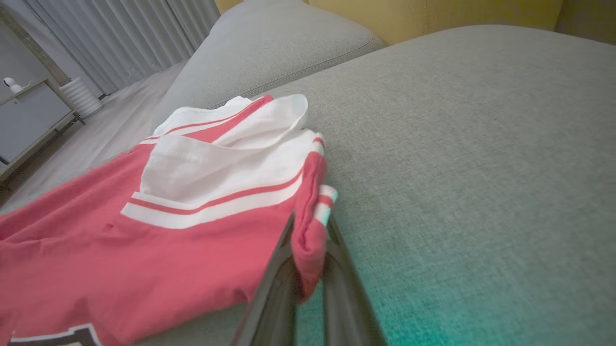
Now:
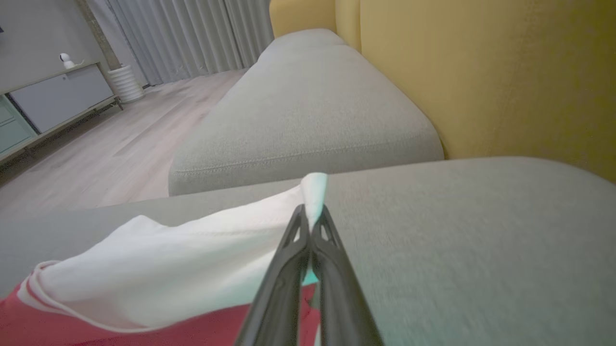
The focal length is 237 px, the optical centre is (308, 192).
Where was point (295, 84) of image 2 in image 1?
[249, 36]
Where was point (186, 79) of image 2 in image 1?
[140, 79]
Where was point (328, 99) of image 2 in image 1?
[281, 36]
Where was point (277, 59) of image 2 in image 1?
[227, 26]
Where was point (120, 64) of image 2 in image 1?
[69, 78]
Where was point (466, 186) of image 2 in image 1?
[397, 48]
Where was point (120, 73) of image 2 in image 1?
[72, 87]
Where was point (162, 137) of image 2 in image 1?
[133, 136]
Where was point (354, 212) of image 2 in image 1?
[312, 83]
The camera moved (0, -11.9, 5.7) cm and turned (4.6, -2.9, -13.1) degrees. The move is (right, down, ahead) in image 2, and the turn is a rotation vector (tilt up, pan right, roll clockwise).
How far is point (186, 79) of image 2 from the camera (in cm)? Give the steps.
In image 1: (140, 79)
Lens distortion: small
Corrected for the turn = (140, 79) rotated by (-4.6, 2.9, 13.1) degrees = (189, 73)
Parallax in y = 73 - 79 = -6 px, too small to triangulate
Estimated depth ≈ 329.4 cm
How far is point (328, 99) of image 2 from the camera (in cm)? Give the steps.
In image 1: (281, 36)
Lens distortion: small
Corrected for the turn = (281, 36) rotated by (-4.6, 2.9, 13.1) degrees = (326, 61)
Parallax in y = 61 - 99 = -38 px
Pixels from centre = 61 - 192 = -131 px
Depth = (focal length * move down - pixels from centre * move ahead) / parallax = (237 * (-11.9) - (-131) * 5.7) / (-38) = (-2820.3 - (-746.7)) / (-38) = -2073.6 / (-38) = 54.6 cm
